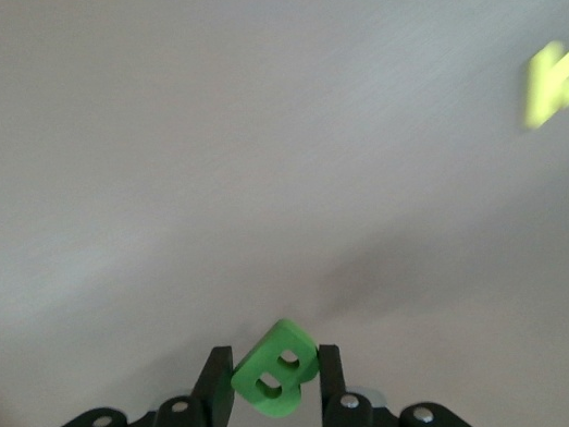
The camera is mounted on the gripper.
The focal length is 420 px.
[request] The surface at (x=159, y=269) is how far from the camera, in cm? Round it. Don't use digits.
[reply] Twenty-two centimetres
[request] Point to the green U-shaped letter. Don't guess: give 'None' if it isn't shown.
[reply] None
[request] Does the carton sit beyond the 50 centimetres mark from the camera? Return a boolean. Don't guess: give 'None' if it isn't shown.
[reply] None
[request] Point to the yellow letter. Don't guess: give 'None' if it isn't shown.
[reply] (x=557, y=83)
